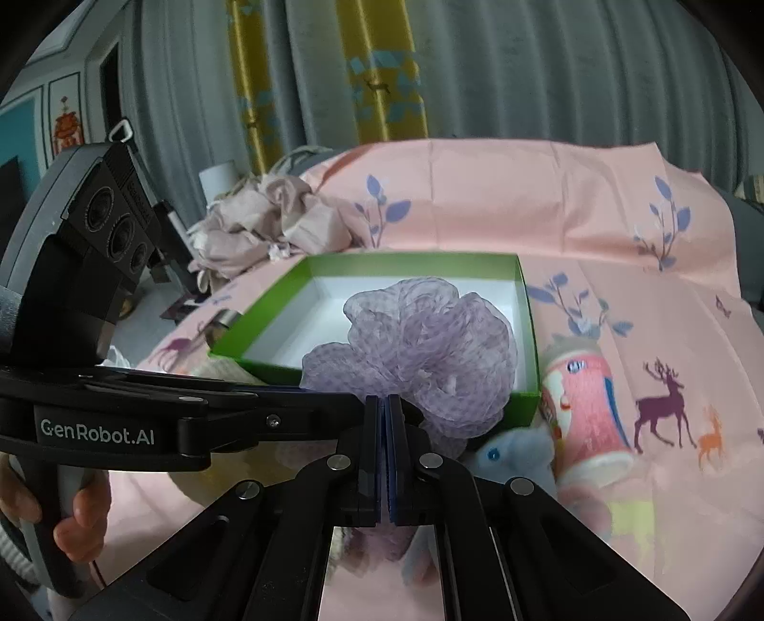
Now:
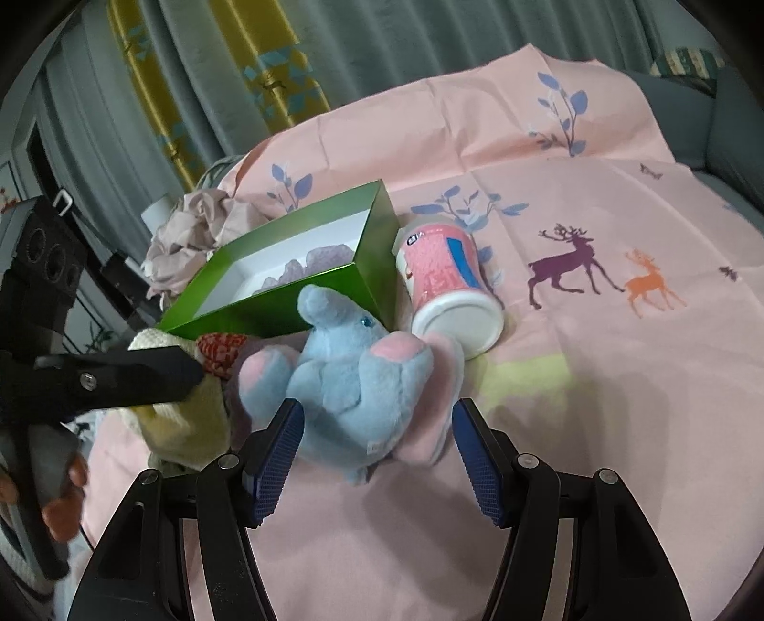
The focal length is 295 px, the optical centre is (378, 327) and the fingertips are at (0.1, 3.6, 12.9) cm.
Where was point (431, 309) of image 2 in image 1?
[598, 463]
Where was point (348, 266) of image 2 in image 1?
[533, 393]
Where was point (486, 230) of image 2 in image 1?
[600, 346]
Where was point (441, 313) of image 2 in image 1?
[601, 465]
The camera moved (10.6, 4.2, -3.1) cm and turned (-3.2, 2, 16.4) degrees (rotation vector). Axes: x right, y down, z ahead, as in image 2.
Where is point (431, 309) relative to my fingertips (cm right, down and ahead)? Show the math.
Match in image 1: (598, 463)
Lens distortion: too large to triangulate
Depth by eye ≈ 15.8 cm
Right of the camera = (x - centre x) · depth / focal length = (431 - 378) · 15.8 / 295 = 2.8 cm
Down from the camera = (y - centre y) · depth / focal length = (309 - 327) · 15.8 / 295 = -1.0 cm
Offset = (right, down, depth) - fingertips = (2.8, -1.0, 15.8) - (0.1, 3.6, 12.9) = (2.7, -4.6, 2.9) cm
Between the fingers? no
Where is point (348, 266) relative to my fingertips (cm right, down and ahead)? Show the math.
Match in image 1: (533, 393)
Lens distortion: too large to triangulate
Depth by eye ≈ 18.0 cm
Right of the camera = (x - centre x) · depth / focal length = (348 - 378) · 18.0 / 295 = -1.8 cm
Down from the camera = (y - centre y) · depth / focal length = (266 - 327) · 18.0 / 295 = -3.7 cm
Offset = (right, down, depth) - fingertips = (-1.8, -3.7, 18.0) - (0.1, 3.6, 12.9) = (-1.9, -7.3, 5.1) cm
Between the fingers? no
